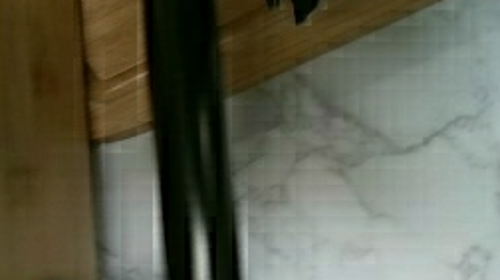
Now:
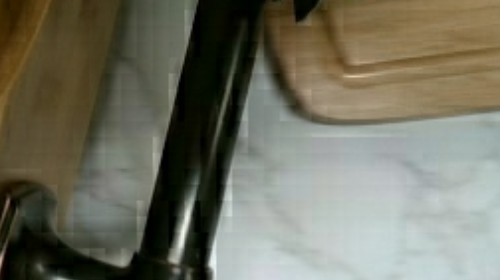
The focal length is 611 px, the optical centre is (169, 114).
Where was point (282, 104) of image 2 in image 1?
hidden
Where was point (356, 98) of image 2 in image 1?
[118, 109]
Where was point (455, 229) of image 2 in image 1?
[260, 208]
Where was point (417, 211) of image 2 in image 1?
hidden
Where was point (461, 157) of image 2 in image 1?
[247, 135]
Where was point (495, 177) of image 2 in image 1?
[285, 145]
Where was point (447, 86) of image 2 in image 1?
hidden
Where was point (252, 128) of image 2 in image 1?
hidden
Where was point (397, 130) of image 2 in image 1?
hidden
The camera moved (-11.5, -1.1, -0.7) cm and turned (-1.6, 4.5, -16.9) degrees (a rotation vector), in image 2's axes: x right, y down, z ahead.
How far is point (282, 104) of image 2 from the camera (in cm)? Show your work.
Match in image 1: hidden, so can't triangulate
Estimated depth ≈ 27.1 cm
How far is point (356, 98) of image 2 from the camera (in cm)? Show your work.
Match in image 1: (118, 109)
Lens distortion: small
Corrected for the turn = (118, 109) rotated by (1.6, -4.5, 16.9) degrees = (76, 70)
Parallax in x = 76 - 356 = -280 px
Pixels from centre = 76 - 169 = -93 px
Depth = (focal length * move right - pixels from centre * move ahead) / parallax = (611 * (-11.5) - (-93) * (-0.7)) / (-280) = (-7026.5 - 65.1) / (-280) = -7091.6 / (-280) = 25.3 cm
